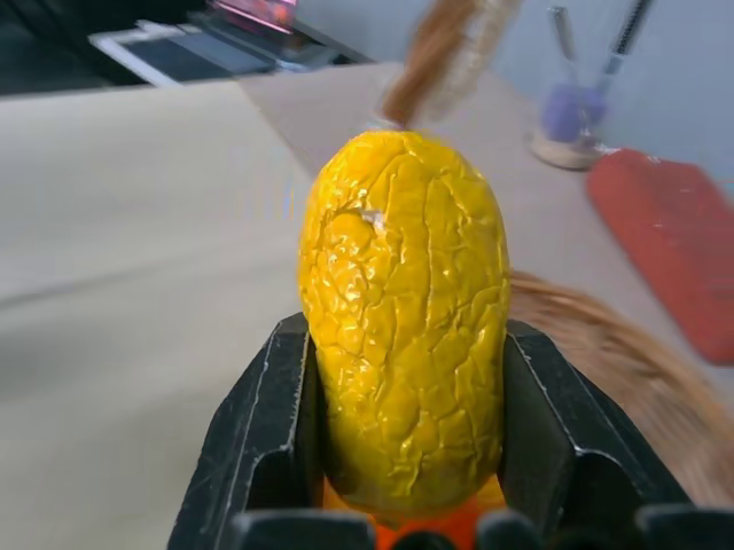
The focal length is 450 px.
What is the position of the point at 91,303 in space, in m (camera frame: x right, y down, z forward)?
(-0.180, 0.019, 0.298)

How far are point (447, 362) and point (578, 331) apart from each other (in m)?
0.17

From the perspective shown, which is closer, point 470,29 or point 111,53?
point 470,29

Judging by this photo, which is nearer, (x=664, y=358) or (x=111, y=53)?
(x=664, y=358)

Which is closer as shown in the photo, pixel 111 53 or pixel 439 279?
pixel 439 279

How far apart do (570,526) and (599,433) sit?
1.3cm

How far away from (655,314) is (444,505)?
0.37m

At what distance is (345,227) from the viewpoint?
0.07 metres

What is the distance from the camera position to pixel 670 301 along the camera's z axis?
360 millimetres

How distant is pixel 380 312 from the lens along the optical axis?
0.07 meters

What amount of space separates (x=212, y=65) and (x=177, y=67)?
67 mm

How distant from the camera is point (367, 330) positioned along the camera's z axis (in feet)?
0.23

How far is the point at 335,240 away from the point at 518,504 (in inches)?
1.97

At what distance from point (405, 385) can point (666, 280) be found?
38.5cm

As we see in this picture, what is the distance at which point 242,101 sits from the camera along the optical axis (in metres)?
0.55

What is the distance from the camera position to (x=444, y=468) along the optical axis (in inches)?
2.71

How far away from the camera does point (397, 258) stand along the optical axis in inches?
2.76

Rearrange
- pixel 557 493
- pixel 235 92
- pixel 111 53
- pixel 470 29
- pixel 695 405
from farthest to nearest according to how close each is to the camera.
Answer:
pixel 111 53, pixel 235 92, pixel 695 405, pixel 470 29, pixel 557 493

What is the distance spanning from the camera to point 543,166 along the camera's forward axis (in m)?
0.53

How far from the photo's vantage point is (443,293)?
70 mm

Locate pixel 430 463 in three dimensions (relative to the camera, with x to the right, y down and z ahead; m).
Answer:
(0.010, 0.029, 0.068)

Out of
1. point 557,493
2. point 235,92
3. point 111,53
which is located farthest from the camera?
point 111,53

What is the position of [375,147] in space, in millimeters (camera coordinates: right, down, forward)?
(2, -21, 76)
